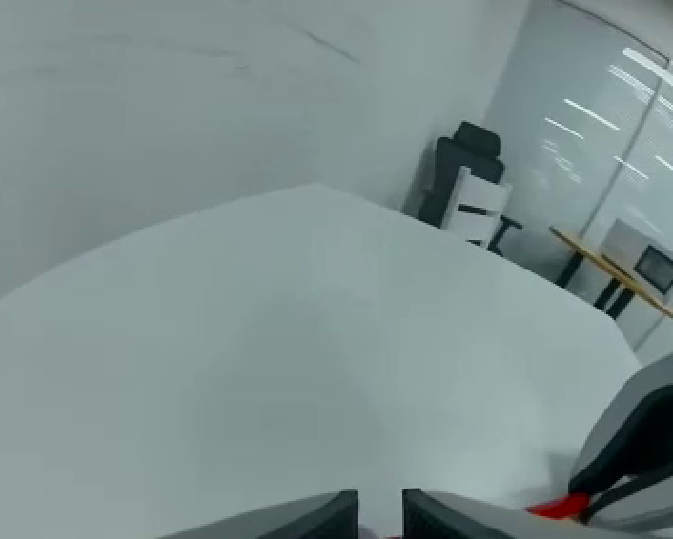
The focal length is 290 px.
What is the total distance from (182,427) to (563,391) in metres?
0.27

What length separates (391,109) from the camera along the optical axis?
3.880 ft

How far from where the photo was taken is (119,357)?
5.52 inches

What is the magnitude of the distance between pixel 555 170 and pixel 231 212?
8.051 ft

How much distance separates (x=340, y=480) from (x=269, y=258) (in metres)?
0.21

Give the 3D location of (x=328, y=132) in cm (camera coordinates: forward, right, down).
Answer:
(89.4, -2.9, -42.1)

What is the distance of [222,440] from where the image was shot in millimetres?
110

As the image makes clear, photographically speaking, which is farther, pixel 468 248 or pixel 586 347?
pixel 468 248

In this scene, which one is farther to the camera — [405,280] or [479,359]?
[405,280]

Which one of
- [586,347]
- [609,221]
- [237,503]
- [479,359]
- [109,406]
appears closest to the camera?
[237,503]

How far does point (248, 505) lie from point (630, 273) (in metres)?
1.91

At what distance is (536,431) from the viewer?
0.14 meters

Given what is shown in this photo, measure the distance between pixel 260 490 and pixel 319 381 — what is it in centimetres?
6.8

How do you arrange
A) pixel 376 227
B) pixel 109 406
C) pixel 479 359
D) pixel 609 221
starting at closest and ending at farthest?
pixel 109 406
pixel 479 359
pixel 376 227
pixel 609 221

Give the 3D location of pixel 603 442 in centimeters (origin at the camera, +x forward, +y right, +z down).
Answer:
(10.0, 15.0, 8.8)

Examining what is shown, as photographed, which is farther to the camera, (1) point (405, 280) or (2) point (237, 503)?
(1) point (405, 280)

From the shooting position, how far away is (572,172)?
1.82 meters

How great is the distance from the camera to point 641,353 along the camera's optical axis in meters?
1.66

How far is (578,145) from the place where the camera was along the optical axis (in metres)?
1.76

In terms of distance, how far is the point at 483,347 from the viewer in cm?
21.3

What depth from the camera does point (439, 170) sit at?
6.407ft

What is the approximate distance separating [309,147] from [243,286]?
2.350 feet

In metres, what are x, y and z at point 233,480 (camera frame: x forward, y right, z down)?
(0.095, -0.045, 0.083)
